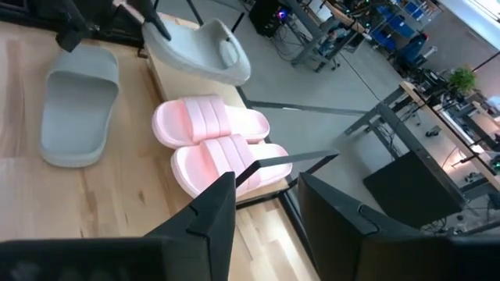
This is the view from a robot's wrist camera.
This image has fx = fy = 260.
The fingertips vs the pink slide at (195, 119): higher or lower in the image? lower
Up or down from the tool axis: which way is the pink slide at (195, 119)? down
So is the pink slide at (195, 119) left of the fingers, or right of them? left
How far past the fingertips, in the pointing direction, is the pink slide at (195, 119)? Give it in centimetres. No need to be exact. 31
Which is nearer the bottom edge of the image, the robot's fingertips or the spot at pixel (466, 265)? the spot at pixel (466, 265)
